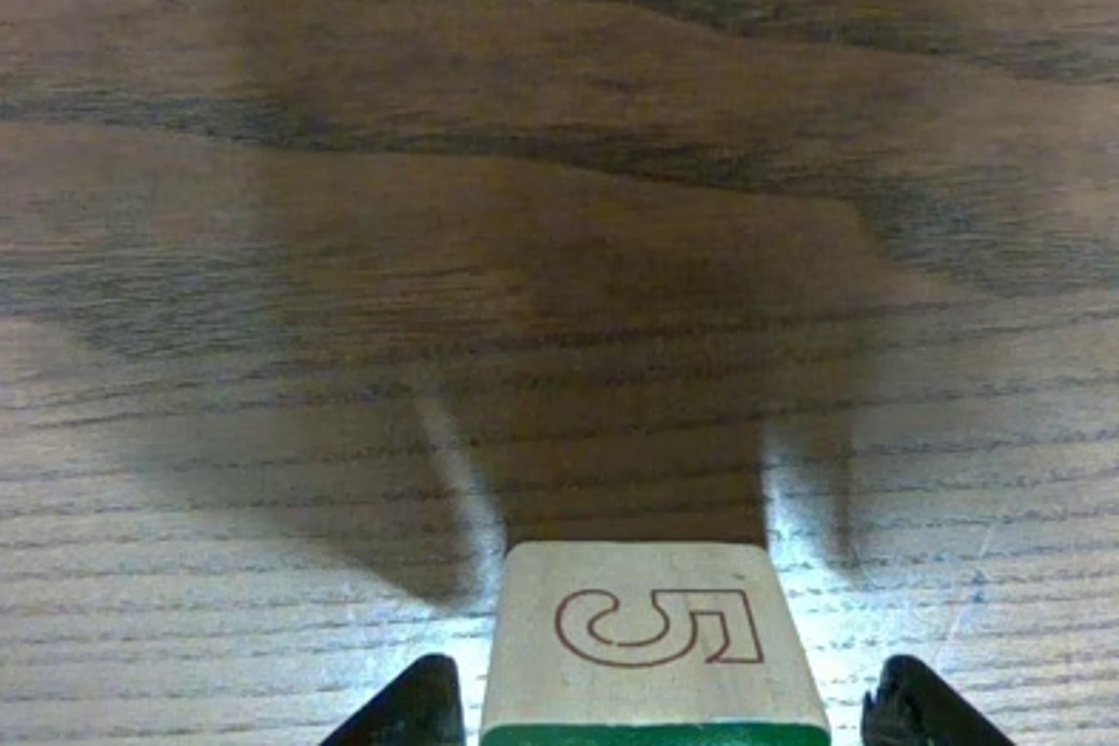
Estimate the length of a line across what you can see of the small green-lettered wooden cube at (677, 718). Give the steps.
Real size ≈ 2.9 cm
Opposite edges: (485, 718), (824, 718)
Size in pixels = 824 - 485 = 339 px
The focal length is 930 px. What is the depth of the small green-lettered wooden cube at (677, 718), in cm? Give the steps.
Distance = focal length × real size / size in pixels = 930 × 2.9 / 339 = 8.0 cm
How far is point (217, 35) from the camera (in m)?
0.08
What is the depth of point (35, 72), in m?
0.08
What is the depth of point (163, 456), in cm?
9.8
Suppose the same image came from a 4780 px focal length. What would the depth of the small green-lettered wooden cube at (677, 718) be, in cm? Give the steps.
Distance = focal length × real size / size in pixels = 4780 × 2.9 / 339 = 40.9 cm
